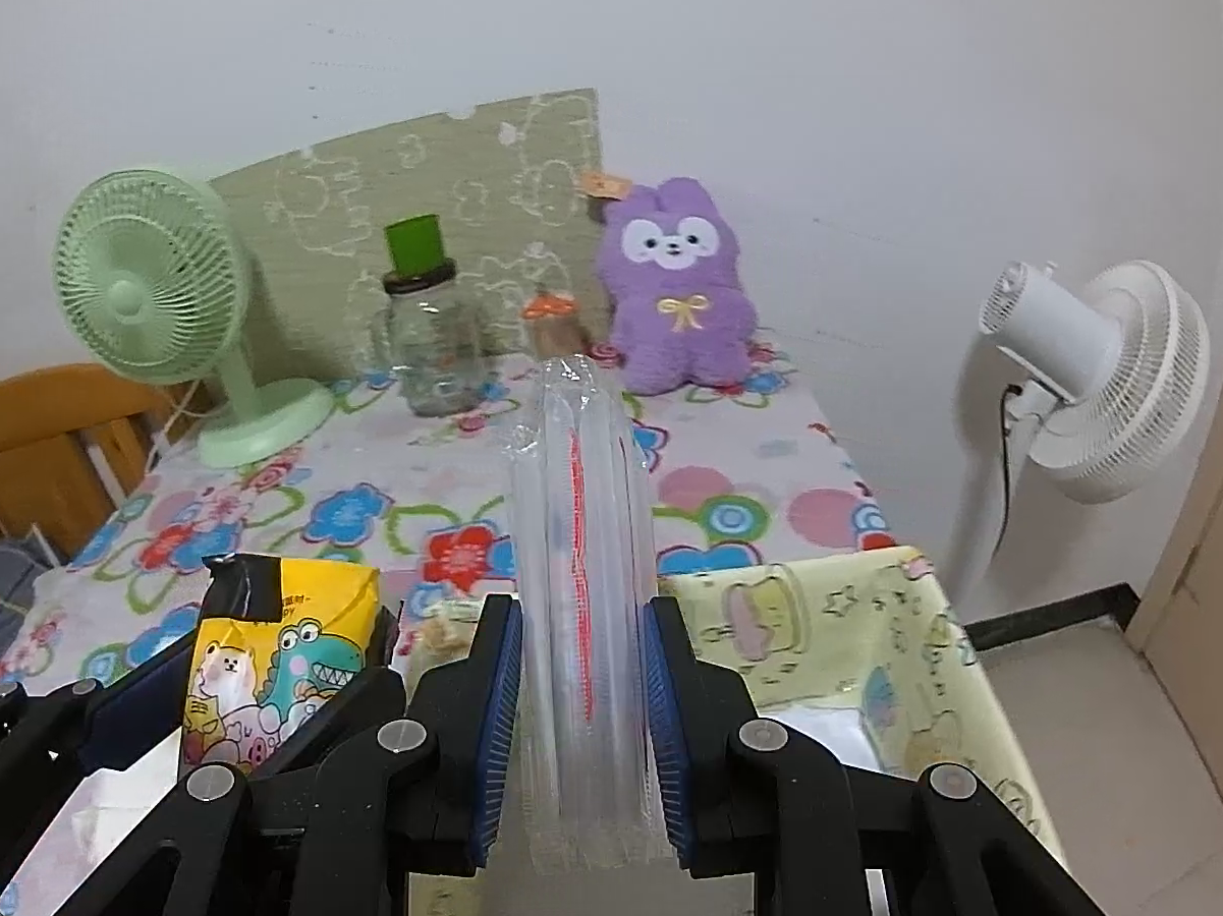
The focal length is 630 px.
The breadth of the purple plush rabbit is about 120 mm.
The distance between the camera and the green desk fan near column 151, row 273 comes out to 429 mm.
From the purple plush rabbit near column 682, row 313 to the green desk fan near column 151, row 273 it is 472 mm.
